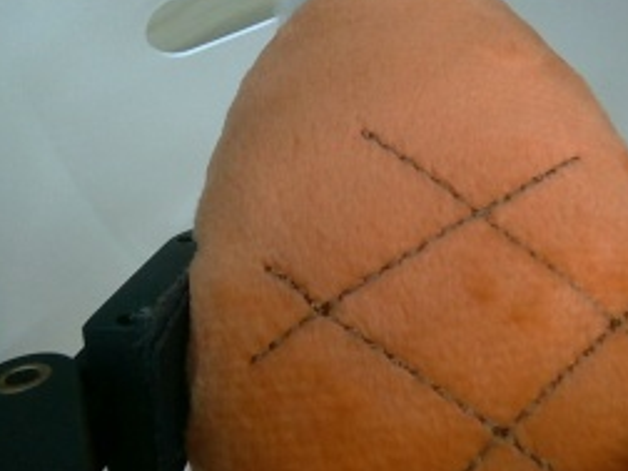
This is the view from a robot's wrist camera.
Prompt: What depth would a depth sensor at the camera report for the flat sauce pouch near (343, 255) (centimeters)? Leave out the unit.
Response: Can't see any flat sauce pouch.

Prompt: Where along the depth axis is point (230, 439), counting from the camera (centimeters)? Leave out the unit.
Response: 6.5

Prompt: From this vantage point, how far off is the orange plush toy near (439, 322) (centimeters)? Leave out the unit.
Response: 6.0

Prompt: Which is at a greater distance from the camera, point (105, 21) or point (143, 377)?
Response: point (105, 21)

